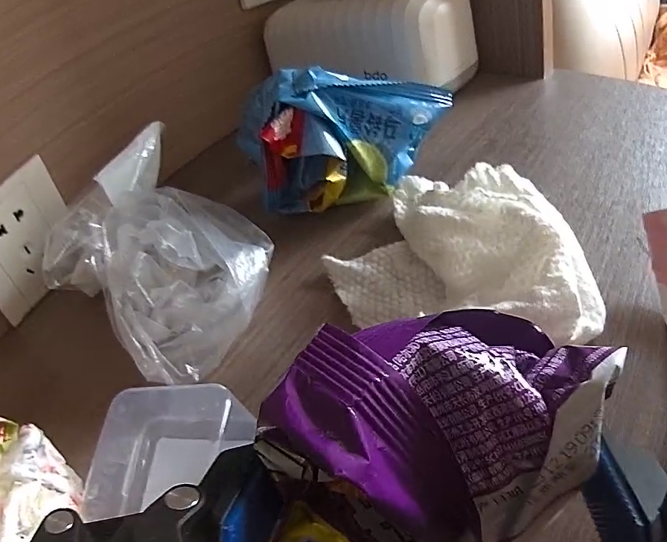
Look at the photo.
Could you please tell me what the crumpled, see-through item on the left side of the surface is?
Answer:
It is a crumpled clear plastic bag.
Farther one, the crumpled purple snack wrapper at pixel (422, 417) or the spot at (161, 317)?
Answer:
the spot at (161, 317)
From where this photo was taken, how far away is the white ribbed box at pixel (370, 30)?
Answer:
around 304 millimeters
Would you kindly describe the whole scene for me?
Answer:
A wood-grain surface is cluttered with crumpled packaging, including a purple wrapper close to the camera and a blue one farther back. A clear plastic bag, a see-through container and a white textured cloth or towel are also there. A wall socket is on the left, and a whitish box-like object stands at the back.
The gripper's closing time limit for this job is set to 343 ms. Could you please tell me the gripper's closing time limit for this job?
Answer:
343 ms.
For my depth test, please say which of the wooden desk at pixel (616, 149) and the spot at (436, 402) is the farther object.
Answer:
the wooden desk at pixel (616, 149)
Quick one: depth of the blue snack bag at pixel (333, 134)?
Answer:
around 212 millimeters
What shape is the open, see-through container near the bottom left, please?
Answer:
Rectangular with rounded corners.
